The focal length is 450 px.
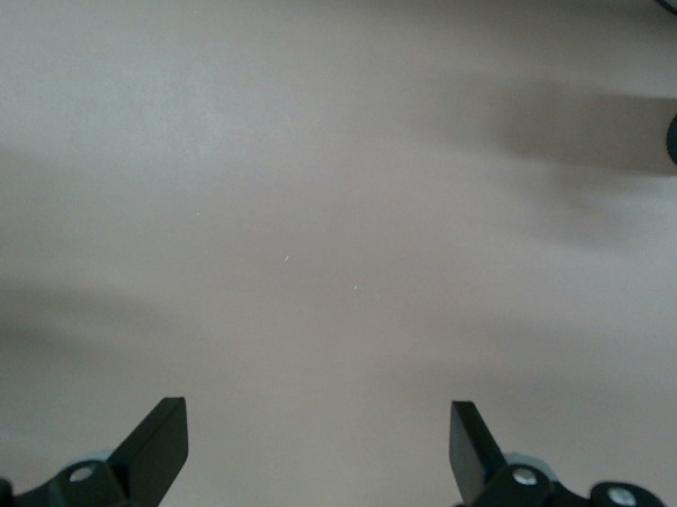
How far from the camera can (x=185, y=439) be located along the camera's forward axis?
16.3cm

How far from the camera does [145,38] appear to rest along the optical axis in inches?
22.67

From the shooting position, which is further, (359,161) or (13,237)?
(13,237)

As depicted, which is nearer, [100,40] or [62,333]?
[100,40]

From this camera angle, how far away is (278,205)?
0.593 meters

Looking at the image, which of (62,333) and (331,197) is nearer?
(331,197)

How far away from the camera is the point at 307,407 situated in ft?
2.049

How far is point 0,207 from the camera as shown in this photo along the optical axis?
61.3 cm

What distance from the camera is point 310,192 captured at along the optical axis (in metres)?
0.588

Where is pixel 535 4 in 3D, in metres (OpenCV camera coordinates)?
(0.246, -0.311, 0.544)

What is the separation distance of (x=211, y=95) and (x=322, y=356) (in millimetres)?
373

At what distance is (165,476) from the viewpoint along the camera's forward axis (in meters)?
0.134

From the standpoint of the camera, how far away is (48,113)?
1.949 ft

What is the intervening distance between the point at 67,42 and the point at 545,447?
83.5 centimetres

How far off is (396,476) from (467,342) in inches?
8.50

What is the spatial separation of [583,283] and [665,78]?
0.278m

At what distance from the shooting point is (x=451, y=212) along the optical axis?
58.1 cm

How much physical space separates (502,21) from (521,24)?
0.082 feet

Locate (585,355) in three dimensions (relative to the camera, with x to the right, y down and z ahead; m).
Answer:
(0.334, 0.138, 0.594)

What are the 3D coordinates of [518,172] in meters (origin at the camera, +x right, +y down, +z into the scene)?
(0.232, -0.105, 0.570)

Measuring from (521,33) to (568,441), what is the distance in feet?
1.797
